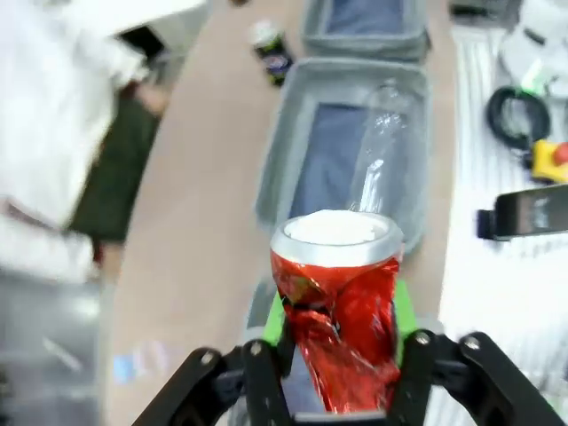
Question: Would the surface at <254, 406> be farther from the viewpoint than the crushed red metal can at <336, 302>?
Answer: no

Question: What's the camera depth reading for the surface at <31, 237>?
Answer: 20.8 inches

Question: Tell me the distance from the viewpoint to the surface at <428, 114>.
Answer: 16.1 inches

Question: Between the surface at <483, 401> and the surface at <209, 174>, which is further from where the shot was taken?
Answer: the surface at <209, 174>

Question: Checking: how far is the surface at <44, 319> from my camera right now?
Answer: 71.8 inches

Question: For this image, determine the depth of the surface at <508, 191>.
Answer: 21.4 inches

Question: Measure the straight-line distance from the crushed red metal can at <336, 302> to the surface at <254, 406>.
Answer: 1.8 inches

